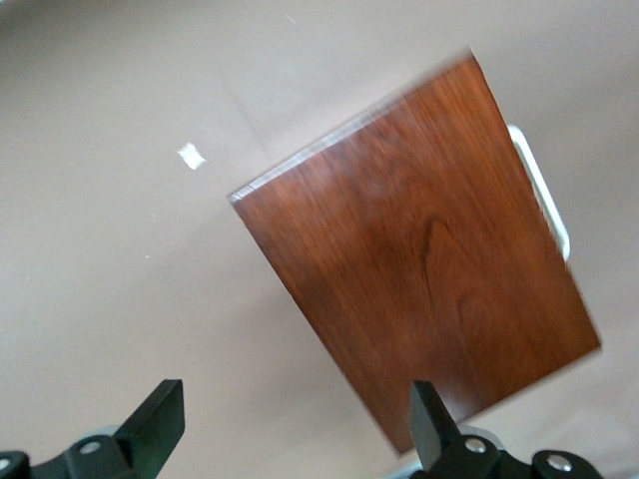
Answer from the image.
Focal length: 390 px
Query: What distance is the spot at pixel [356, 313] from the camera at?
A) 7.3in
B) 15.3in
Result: B
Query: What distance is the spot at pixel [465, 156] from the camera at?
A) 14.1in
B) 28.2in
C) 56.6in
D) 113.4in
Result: A
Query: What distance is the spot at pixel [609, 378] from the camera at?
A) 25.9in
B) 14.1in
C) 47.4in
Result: A
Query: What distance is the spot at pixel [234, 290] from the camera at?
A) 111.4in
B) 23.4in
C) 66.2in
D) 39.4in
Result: B
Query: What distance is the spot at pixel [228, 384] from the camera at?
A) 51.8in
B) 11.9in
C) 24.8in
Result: C
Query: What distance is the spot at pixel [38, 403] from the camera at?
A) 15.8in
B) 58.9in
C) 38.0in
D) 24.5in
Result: D
